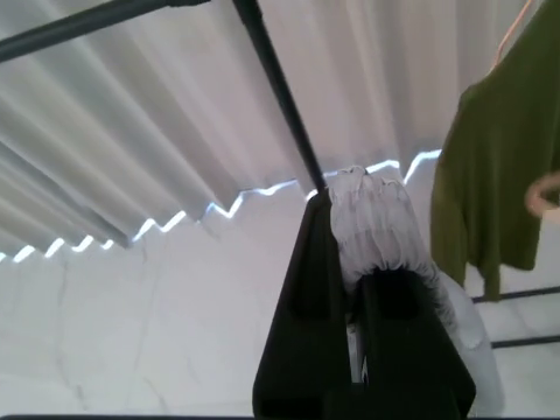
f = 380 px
Relative to the camera, the spot at pixel [219, 65] sits at a depth of 1.24m.
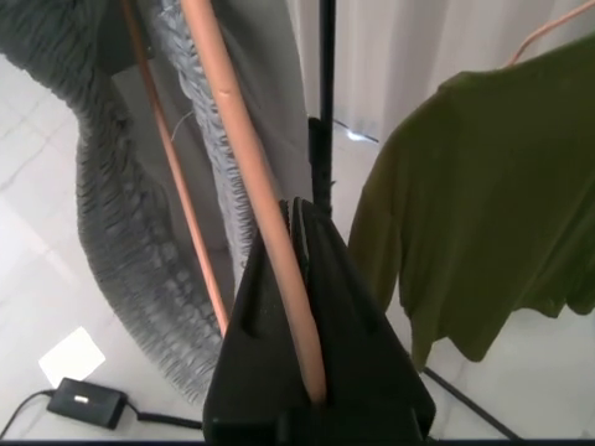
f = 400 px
Relative to the camera, the spot at pixel [37, 98] sits at a depth of 2.06m.
